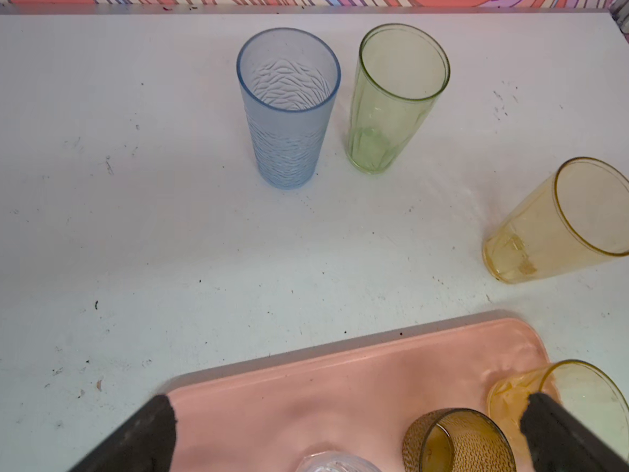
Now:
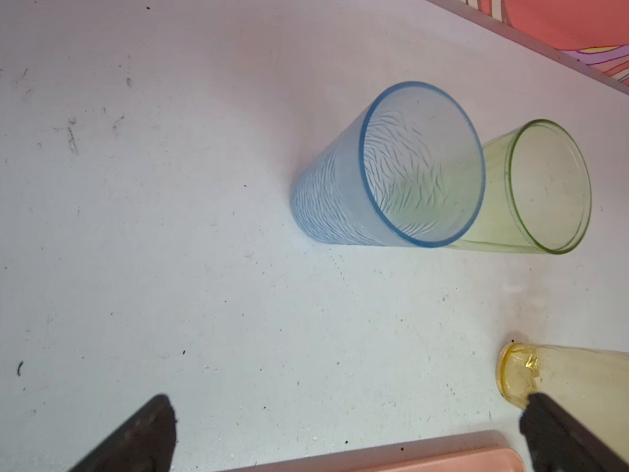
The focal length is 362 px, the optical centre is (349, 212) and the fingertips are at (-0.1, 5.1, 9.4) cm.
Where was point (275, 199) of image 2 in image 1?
[248, 171]
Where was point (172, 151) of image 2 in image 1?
[171, 158]
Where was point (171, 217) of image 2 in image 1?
[177, 197]
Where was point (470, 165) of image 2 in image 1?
[322, 55]
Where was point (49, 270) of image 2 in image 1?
[105, 243]
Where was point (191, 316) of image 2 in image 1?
[201, 256]
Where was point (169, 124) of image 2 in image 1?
[167, 143]
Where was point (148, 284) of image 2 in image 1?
[168, 241]
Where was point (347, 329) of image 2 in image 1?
[326, 247]
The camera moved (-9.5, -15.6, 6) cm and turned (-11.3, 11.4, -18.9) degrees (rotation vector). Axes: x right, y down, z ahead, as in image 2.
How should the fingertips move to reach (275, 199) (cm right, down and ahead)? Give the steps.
Same point in image 1: (248, 171)
Lens distortion: small
Without the rotation = (248, 171) rotated by (11.3, -11.4, 18.9) degrees = (192, 43)
Parallax in y = 43 - 199 = -156 px
Pixels from centre = 43 - 212 = -169 px
Depth = (focal length * move down - pixels from centre * move ahead) / parallax = (362 * (-15.6) - (-169) * 6) / (-156) = (-5647.2 - (-1014)) / (-156) = -4633.2 / (-156) = 29.7 cm
Right of the camera = (x - centre x) * depth / focal length = (275 - 349) * 29.7 / 362 = -6.1 cm
Down from the camera = (y - centre y) * depth / focal length = (199 - 212) * 29.7 / 362 = -1.1 cm
Offset = (right, down, depth) - fingertips = (-6.1, -1.1, 29.7) - (-0.1, 5.1, 9.4) = (-6.0, -6.2, 20.3) cm
Would the fingertips close on that exact spot? no
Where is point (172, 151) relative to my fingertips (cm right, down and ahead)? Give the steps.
Same point in image 1: (171, 158)
Lens distortion: small
Without the rotation = (171, 158) rotated by (11.3, -11.4, 18.9) degrees = (101, -11)
Parallax in y = -11 - 151 = -162 px
Pixels from centre = -11 - 212 = -223 px
Depth = (focal length * move down - pixels from centre * move ahead) / parallax = (362 * (-15.6) - (-223) * 6) / (-162) = (-5647.2 - (-1338)) / (-162) = -4309.2 / (-162) = 26.6 cm
Right of the camera: about -13.0 cm
Down from the camera: about -4.2 cm
Offset = (right, down, depth) - fingertips = (-13.0, -4.2, 26.6) - (-0.1, 5.1, 9.4) = (-12.9, -9.3, 17.2) cm
Would the fingertips close on that exact spot? no
